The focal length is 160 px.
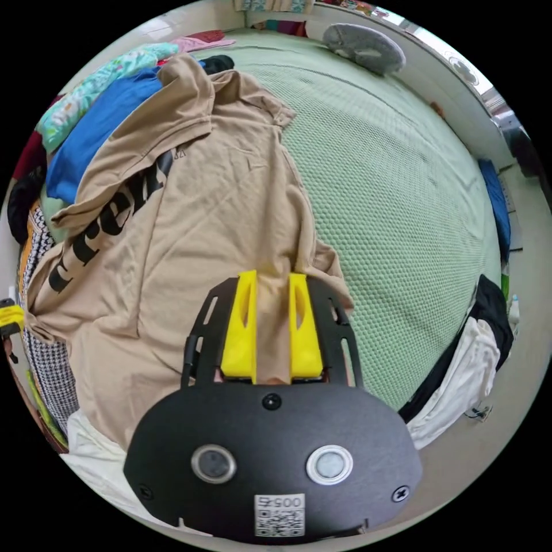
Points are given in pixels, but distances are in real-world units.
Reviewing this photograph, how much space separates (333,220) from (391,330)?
0.149 meters

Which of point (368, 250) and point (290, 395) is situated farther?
point (368, 250)

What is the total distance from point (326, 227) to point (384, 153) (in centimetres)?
18.2

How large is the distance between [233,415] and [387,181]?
0.284 meters

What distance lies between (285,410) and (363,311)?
0.493ft

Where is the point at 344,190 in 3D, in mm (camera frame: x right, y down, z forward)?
(81, -104, 163)

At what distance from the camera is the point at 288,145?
0.161 m

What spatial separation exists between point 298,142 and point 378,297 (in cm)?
21.4

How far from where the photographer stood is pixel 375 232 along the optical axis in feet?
0.536

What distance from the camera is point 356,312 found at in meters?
0.159

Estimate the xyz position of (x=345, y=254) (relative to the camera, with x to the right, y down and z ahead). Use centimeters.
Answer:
(7.5, -2.5, 16.1)

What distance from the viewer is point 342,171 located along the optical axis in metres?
0.165

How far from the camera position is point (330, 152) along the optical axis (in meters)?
0.164

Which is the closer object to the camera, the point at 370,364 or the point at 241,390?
the point at 241,390

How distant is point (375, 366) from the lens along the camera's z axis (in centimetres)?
15.6

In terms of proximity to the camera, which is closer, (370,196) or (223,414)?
(223,414)

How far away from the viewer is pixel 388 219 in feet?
0.545

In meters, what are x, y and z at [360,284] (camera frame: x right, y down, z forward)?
(0.092, 0.007, 0.161)

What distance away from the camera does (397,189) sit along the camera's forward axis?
17.3cm

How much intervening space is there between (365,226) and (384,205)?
0.050 meters

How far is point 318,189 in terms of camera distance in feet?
0.532
